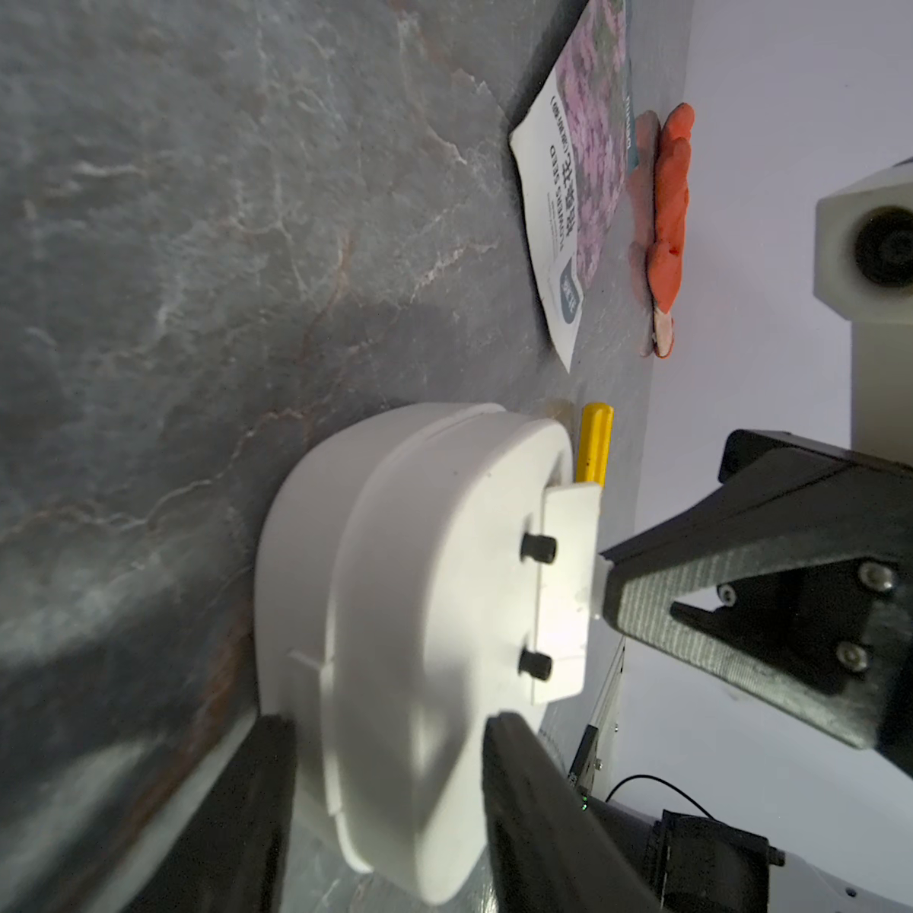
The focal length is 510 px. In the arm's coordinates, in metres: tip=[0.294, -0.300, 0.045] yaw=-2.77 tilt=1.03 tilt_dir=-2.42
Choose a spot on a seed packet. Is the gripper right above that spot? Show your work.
Seed packet: at (582, 180)
Spot straight below the gripper: (382, 740)
Gap right in the picture ~ 0.176 m
Gap up in the picture ~ 0.135 m
Picture right, in the arm's axes = (cos(yaw), sin(yaw)) = (cos(-2.77), sin(-2.77)) = (-0.932, -0.363)
Picture up, in the arm's axes = (-sin(yaw), cos(yaw)) = (0.363, -0.932)
Move = gap right * picture right + gap up * picture up = 0.176 * (-0.932, -0.363) + 0.135 * (0.363, -0.932) = (-0.115, -0.190) m
Target = tip + move = (0.294, -0.300) + (-0.115, -0.190) = (0.179, -0.490) m
Length of the move = sqrt((-0.115)**2 + (-0.190)**2) = 0.222 m
Lined up (within 0.02 m)? 0.222 >= 0.02, so no
